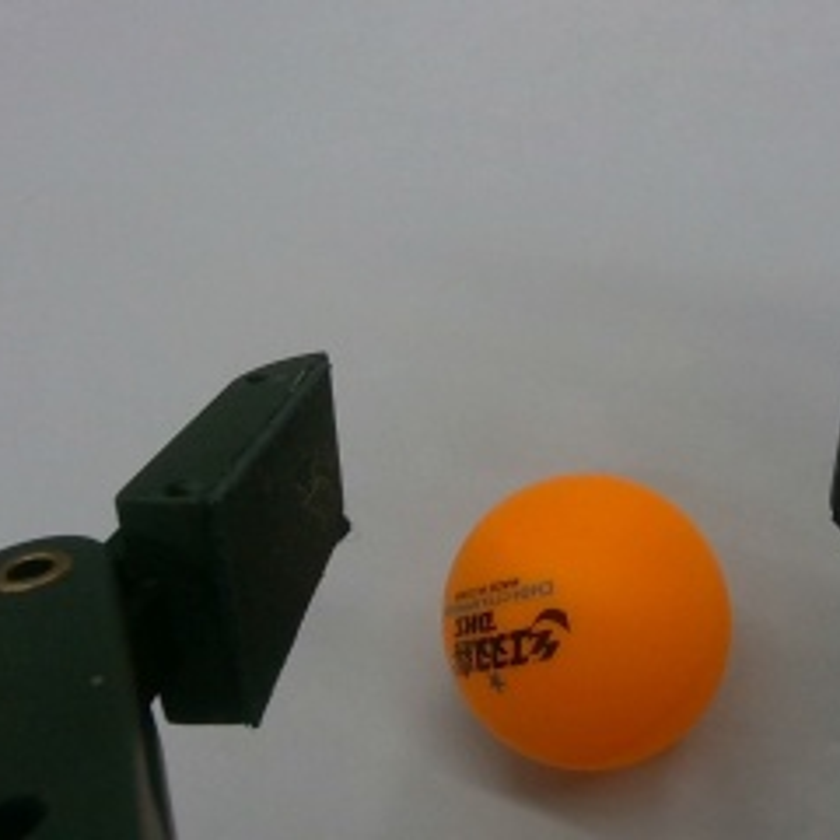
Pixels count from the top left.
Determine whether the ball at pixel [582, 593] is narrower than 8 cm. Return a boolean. True
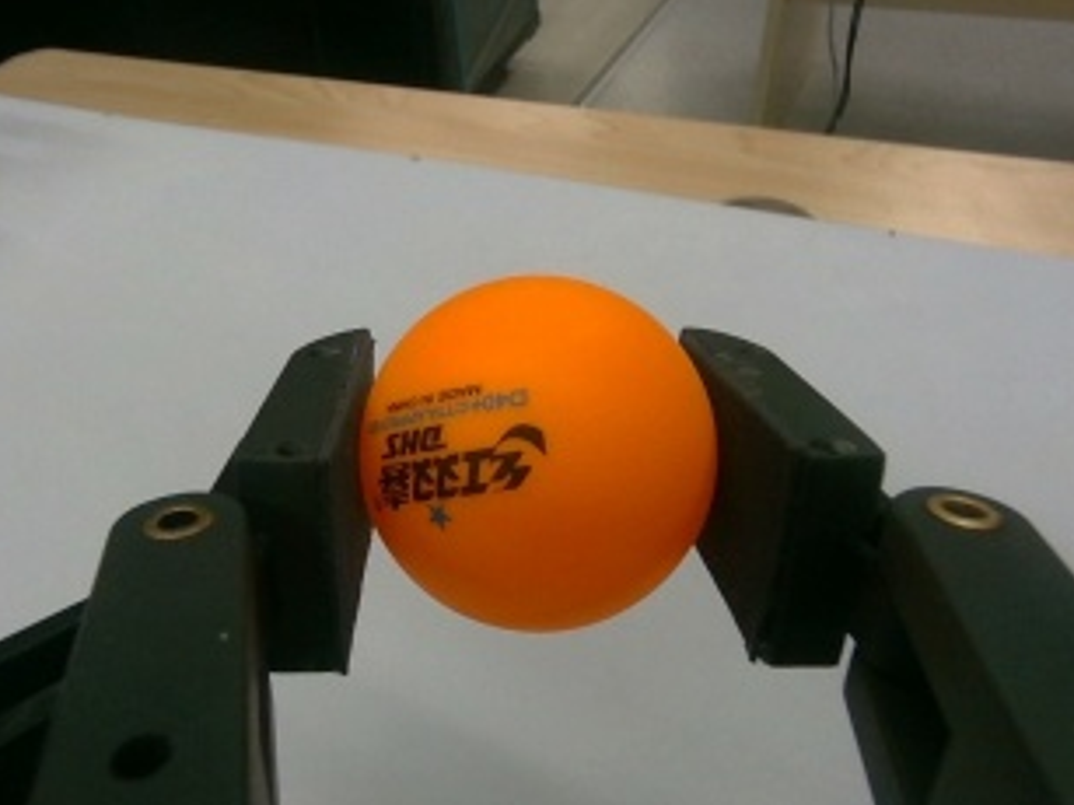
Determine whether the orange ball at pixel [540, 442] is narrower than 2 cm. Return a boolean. False
